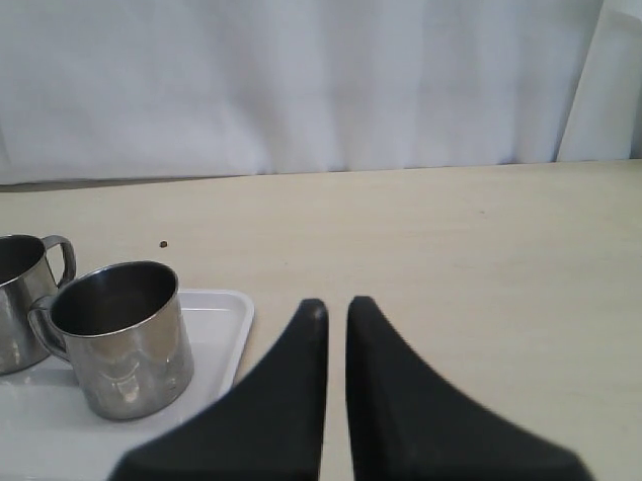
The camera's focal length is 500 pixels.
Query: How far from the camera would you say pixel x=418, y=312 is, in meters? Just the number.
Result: 0.435
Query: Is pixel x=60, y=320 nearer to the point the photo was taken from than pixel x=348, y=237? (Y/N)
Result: Y
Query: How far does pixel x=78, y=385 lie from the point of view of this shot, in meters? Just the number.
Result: 0.379
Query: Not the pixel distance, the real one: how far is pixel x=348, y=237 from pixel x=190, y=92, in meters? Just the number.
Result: 0.281
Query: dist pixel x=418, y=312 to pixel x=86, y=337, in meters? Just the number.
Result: 0.259
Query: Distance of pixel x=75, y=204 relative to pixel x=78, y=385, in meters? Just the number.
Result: 0.336
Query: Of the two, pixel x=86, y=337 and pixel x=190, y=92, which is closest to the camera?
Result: pixel x=86, y=337
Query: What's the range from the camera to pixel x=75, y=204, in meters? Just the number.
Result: 0.645
